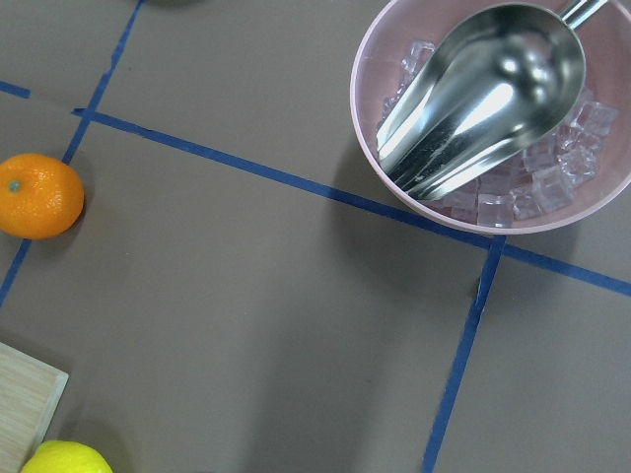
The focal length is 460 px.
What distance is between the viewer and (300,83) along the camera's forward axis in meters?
0.428

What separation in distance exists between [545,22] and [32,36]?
0.489 metres

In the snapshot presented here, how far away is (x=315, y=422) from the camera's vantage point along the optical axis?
36.7 cm

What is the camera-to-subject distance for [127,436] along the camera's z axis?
383mm

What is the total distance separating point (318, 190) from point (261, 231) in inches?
2.45

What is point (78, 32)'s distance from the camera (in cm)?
47.1

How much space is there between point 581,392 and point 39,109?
0.551 m

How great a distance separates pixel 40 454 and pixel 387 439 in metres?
0.269

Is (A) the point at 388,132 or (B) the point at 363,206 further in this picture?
(B) the point at 363,206

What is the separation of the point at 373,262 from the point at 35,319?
31.0cm

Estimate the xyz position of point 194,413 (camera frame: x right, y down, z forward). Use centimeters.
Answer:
(-10.2, 14.9, 38.0)

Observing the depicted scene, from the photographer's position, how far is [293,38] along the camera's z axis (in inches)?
17.26

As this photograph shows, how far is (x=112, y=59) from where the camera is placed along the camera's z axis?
0.459 meters

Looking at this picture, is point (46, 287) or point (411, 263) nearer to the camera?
point (411, 263)

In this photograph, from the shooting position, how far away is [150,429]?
1.253ft

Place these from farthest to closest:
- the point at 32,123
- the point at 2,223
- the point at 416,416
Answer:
the point at 32,123
the point at 2,223
the point at 416,416

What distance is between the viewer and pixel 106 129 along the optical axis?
44.4 cm

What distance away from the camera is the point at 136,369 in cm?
39.3

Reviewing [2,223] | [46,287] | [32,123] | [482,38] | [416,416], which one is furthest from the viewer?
[32,123]

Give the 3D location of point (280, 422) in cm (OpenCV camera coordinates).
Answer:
(-2.9, 15.2, 37.0)

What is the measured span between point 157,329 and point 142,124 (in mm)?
196

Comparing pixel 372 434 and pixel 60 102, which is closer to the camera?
pixel 372 434

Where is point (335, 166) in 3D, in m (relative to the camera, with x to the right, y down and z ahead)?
(0.017, -0.062, 0.407)
